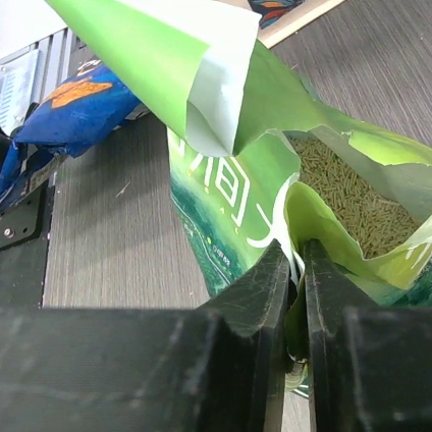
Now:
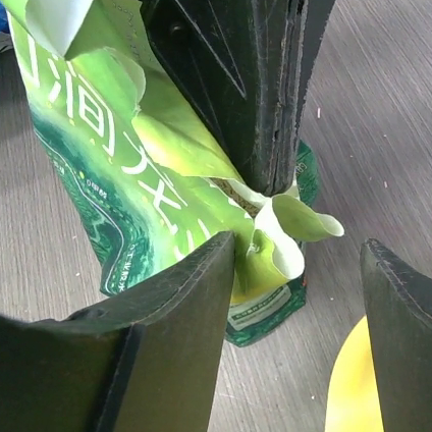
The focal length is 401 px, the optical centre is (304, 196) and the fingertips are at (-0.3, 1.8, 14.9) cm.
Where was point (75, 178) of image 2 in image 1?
[203, 243]
